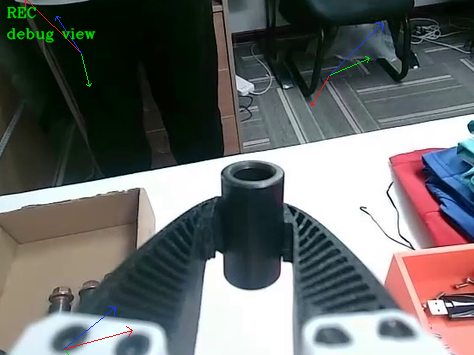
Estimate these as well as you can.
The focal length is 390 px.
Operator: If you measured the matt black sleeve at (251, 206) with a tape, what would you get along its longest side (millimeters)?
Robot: Around 48 mm.
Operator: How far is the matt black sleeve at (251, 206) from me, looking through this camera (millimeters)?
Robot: Around 127 mm.
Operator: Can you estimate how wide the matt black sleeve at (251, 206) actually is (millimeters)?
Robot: Around 21 mm.
